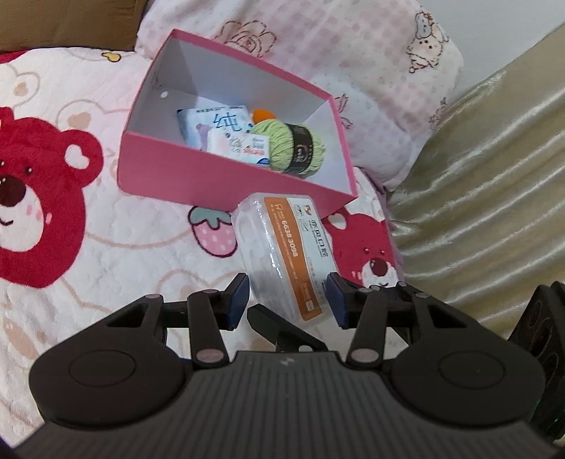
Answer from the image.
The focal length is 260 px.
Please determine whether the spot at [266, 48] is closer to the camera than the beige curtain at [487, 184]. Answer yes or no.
Yes
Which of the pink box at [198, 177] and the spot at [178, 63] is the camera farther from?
The more distant is the spot at [178, 63].
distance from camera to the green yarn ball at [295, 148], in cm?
I'd say 37.0 cm.
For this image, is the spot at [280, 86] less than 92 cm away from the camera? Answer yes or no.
Yes
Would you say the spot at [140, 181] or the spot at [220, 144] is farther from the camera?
The spot at [220, 144], I'd say.
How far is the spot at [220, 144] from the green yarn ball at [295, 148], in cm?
Approximately 11.4 cm.
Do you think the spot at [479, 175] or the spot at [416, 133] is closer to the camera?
The spot at [416, 133] is nearer the lens.
